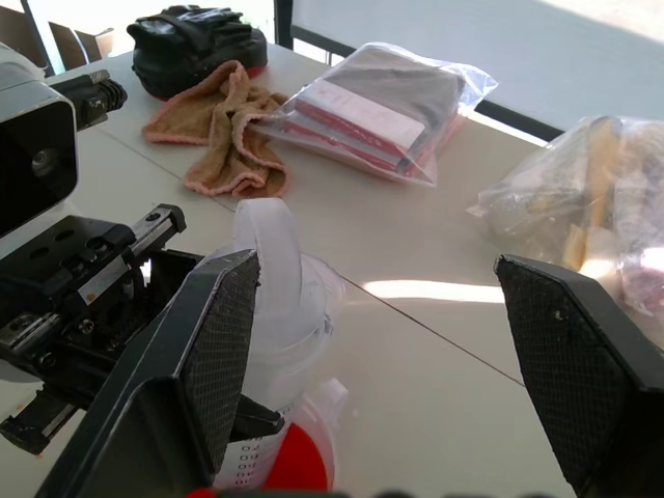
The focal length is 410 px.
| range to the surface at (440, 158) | 0.556 m |
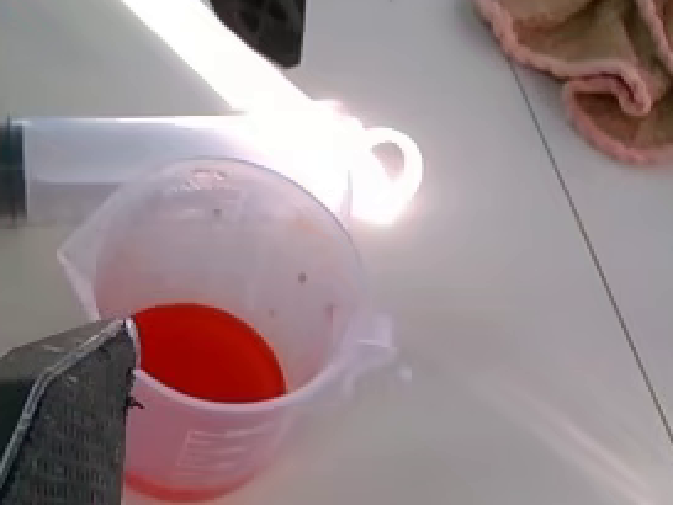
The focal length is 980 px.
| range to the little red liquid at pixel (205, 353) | 0.305 m |
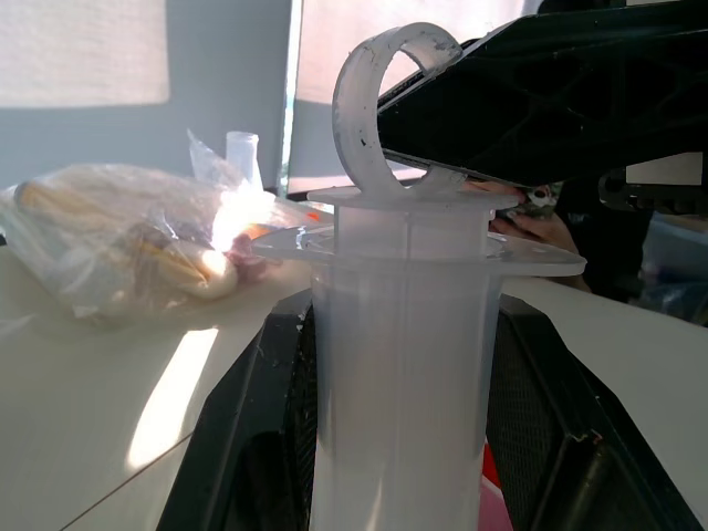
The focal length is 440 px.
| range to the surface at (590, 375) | 0.067 m |
